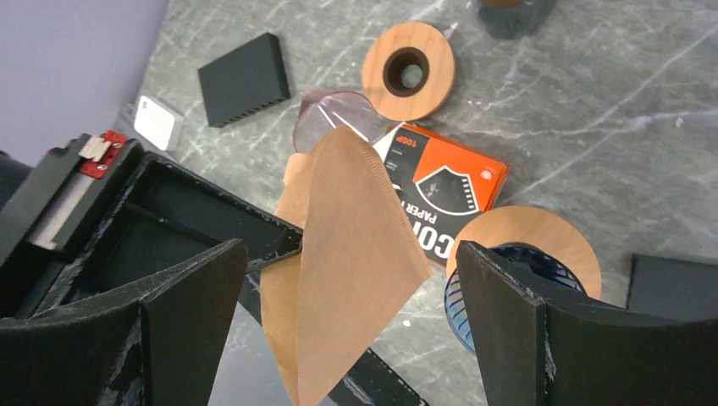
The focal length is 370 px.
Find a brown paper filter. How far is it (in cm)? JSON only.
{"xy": [337, 289], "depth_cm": 17.2}
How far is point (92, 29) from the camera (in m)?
0.619
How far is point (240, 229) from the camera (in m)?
0.174
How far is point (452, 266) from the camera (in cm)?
32.9
